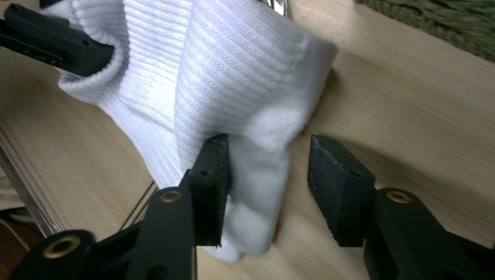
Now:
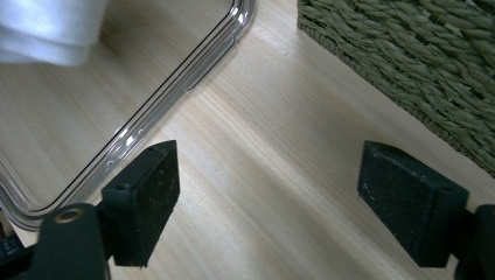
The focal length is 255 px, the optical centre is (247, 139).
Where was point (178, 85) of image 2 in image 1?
hidden
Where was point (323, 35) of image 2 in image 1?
[397, 4]
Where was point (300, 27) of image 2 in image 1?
[359, 1]
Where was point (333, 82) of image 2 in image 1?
[419, 66]
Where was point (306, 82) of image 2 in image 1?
[379, 73]
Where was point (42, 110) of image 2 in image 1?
[87, 154]
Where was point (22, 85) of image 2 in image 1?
[66, 131]
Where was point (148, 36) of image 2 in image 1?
hidden
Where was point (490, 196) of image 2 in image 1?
out of view
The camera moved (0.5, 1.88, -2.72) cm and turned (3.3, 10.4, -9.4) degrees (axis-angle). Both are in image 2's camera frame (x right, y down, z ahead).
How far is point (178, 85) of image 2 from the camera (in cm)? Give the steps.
In image 1: hidden, so can't triangulate
Depth by eye ≈ 15.4 cm
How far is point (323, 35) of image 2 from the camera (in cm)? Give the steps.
In image 1: (397, 4)
Lens distortion: small
Without the rotation = (397, 4) rotated by (-3.3, -10.4, 9.4) degrees = (354, 53)
Parallax in x = 354 − 323 = 31 px
Pixels from centre = 354 − 247 = 107 px
Depth = (focal length × move right − pixels from centre × move ahead) / parallax = (255 × 0.5 − 107 × (-2.72)) / 31 = (127.5 − (-291.04)) / 31 = 418.54 / 31 = 13.5 cm
